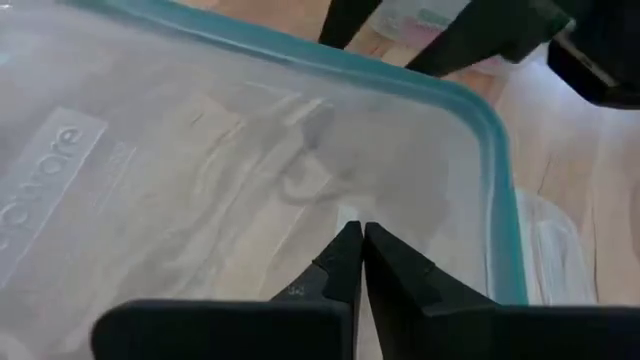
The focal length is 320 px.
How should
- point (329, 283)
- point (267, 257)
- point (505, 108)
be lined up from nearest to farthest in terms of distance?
point (329, 283) → point (267, 257) → point (505, 108)

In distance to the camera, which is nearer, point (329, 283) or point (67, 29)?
point (329, 283)

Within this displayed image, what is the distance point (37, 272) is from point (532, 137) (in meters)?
0.234

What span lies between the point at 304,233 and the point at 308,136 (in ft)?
0.160

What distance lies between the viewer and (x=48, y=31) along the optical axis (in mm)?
159

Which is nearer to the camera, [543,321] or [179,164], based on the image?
[543,321]

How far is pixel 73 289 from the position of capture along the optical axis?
0.394 ft

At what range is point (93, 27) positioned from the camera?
0.541 ft

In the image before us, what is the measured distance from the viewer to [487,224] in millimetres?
154

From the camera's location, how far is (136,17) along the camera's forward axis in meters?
0.169

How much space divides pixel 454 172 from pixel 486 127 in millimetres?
33

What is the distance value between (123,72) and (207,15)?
0.053 m

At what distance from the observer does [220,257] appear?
13.5 centimetres

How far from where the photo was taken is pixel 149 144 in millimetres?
149

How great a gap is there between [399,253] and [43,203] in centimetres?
14.3

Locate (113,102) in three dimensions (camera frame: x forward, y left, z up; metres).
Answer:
(0.154, 0.101, 0.039)

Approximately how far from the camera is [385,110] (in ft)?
0.561

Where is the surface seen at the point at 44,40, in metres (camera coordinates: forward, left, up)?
(0.158, 0.137, 0.070)

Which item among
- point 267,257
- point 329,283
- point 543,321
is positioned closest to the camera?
point 543,321

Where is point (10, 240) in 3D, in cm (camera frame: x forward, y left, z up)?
(12.2, 11.9, -2.2)

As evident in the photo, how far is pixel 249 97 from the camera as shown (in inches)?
6.47

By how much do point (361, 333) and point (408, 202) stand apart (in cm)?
6.3
